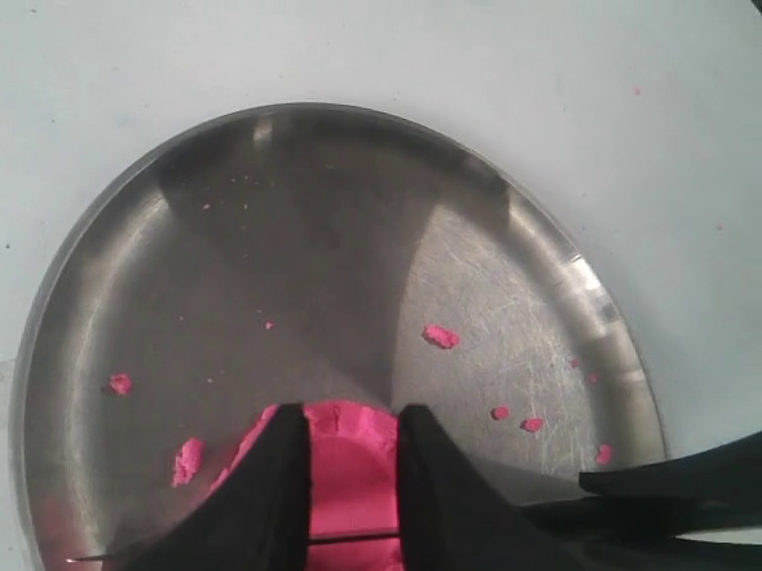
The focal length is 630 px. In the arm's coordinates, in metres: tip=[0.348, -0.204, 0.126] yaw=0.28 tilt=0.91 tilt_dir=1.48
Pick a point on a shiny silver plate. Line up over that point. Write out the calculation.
Shiny silver plate: pixel (324, 220)
Going straight down, the gripper lands at: (211, 515)
Offset right in the image ≈ 0.034 m
Offset up in the image ≈ 0.119 m
Image right, in the arm's axes = (cos(yaw), sin(yaw)) = (cos(0.28), sin(0.28)) = (0.961, 0.276)
Image up, in the arm's axes = (-sin(yaw), cos(yaw)) = (-0.276, 0.961)
Move = offset right × image right + offset up × image up = 0.034 × (0.961, 0.276) + 0.119 × (-0.276, 0.961) = (0.000, 0.124) m
Goal = tip + move = (0.348, -0.204) + (0.000, 0.124) = (0.348, -0.080) m
Length of the move = √(0.000² + 0.124²) = 0.124 m
Lined up before moving (within 0.02 m)? 0.124 ≥ 0.02, so no
